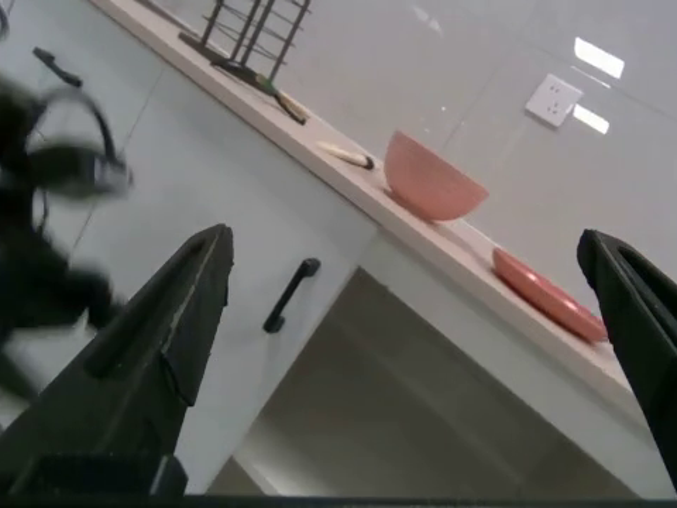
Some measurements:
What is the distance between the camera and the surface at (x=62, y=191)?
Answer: 29.0 centimetres
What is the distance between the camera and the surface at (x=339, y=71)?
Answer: 116.6 centimetres
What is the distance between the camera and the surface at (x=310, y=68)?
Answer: 120.3 centimetres
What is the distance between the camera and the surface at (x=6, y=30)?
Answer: 82.0 centimetres
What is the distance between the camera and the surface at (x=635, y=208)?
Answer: 85.8 centimetres
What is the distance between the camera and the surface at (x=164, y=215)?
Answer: 63.1 centimetres
